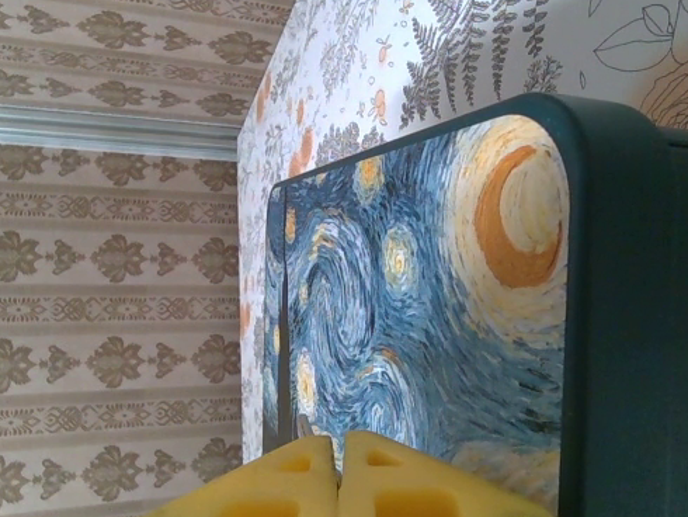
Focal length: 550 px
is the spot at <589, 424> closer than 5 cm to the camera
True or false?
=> false
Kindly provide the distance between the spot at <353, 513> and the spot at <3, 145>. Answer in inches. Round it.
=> Best guess: 33 in.
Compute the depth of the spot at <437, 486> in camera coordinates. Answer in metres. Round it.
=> It's about 0.07 m away.
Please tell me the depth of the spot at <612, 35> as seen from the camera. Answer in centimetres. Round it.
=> Looks like 16 cm.
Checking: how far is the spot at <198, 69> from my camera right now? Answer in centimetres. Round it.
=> 66 cm or so.
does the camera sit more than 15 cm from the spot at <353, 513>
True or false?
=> false
